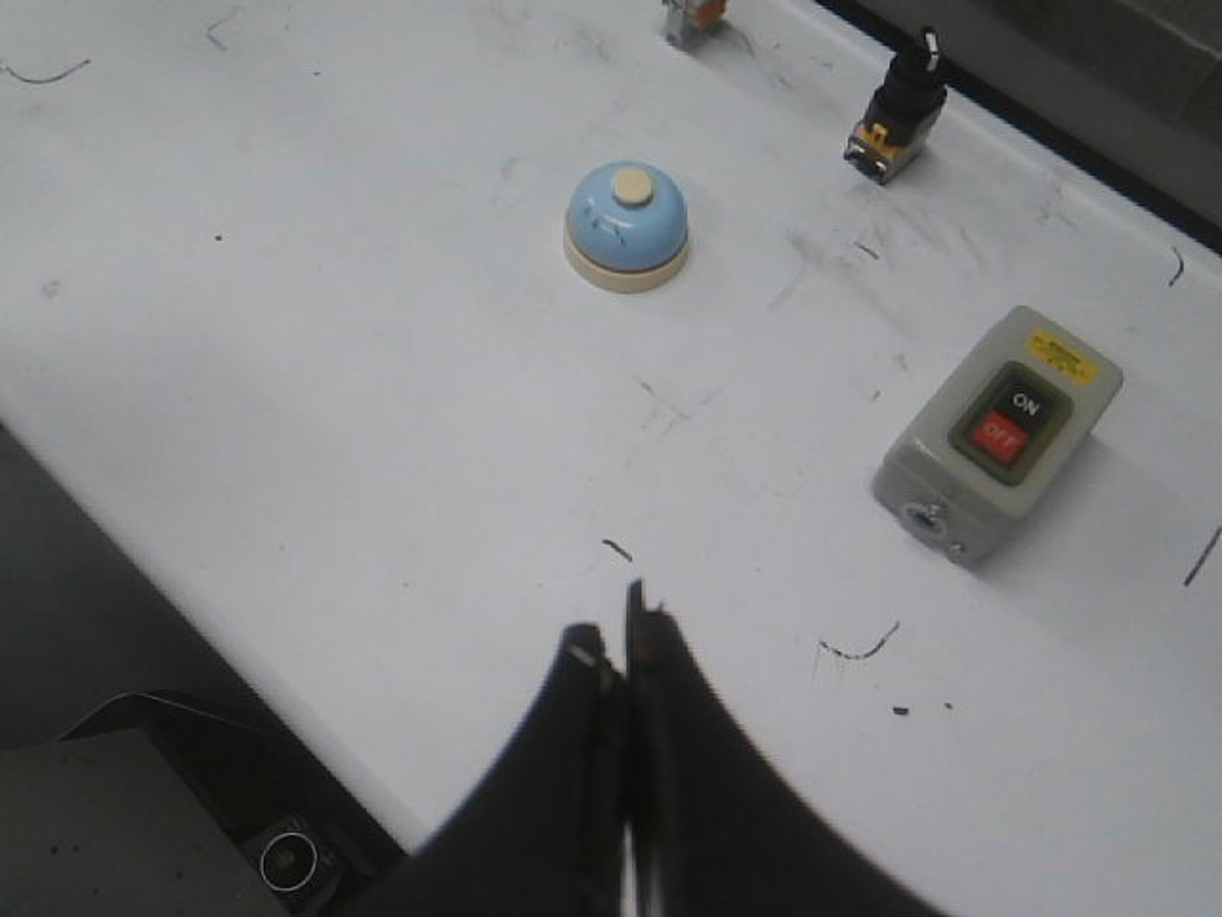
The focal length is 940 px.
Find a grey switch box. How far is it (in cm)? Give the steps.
Pixel: (1003, 425)
Opposite edges: (917, 534), (1073, 334)
Apparent size = √((1073 − 917)² + (534 − 334)²) = 254 px
True size ≈ 10.7 cm
Depth = focal length × true size ÷ apparent size = 940 × 10.7 ÷ 254 = 39.6 cm
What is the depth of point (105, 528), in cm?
38.7
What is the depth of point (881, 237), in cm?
48.7
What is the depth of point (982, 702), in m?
0.381
